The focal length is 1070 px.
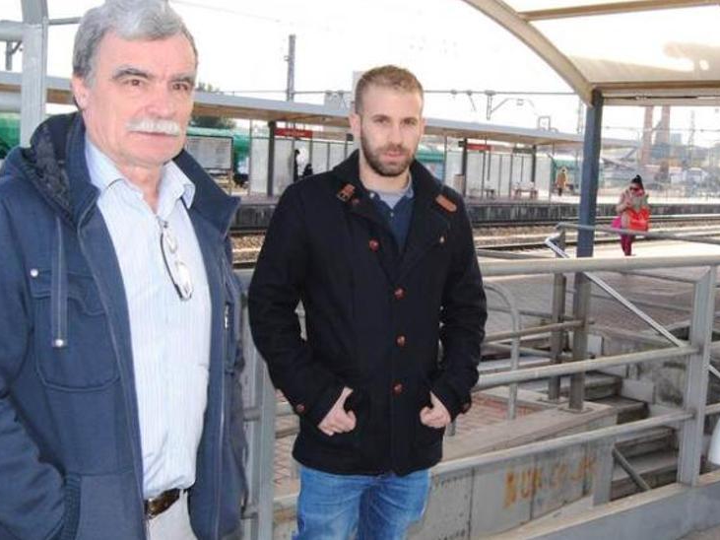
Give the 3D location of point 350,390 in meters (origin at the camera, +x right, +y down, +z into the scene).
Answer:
(-0.02, 0.32, 2.83)

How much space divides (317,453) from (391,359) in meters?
0.33

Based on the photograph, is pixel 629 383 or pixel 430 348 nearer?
pixel 430 348

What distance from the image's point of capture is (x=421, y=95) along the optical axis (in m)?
2.89

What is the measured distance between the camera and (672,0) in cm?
724

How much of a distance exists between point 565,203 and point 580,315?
105ft

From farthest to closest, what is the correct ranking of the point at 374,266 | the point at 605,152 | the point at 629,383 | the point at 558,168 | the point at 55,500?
1. the point at 605,152
2. the point at 558,168
3. the point at 629,383
4. the point at 374,266
5. the point at 55,500

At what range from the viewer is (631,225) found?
17918mm

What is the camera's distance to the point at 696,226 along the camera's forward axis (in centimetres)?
3679

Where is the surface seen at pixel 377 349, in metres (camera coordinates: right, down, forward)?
(0.05, 0.21, 2.84)

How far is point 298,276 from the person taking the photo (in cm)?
286

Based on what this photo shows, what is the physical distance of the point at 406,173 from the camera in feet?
9.58

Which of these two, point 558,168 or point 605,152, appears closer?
point 558,168

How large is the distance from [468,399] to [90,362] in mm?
1352

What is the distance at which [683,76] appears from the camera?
8.29 metres

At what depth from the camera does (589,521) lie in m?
4.32

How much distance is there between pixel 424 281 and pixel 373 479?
57 cm

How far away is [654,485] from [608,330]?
50.2 inches

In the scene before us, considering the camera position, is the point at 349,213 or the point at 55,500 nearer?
the point at 55,500

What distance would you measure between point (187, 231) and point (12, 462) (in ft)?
1.95

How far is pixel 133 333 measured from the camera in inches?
77.1

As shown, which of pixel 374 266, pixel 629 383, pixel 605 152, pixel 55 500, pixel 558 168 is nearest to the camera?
pixel 55 500

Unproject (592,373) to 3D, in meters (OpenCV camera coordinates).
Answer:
(1.84, 0.82, 8.38)
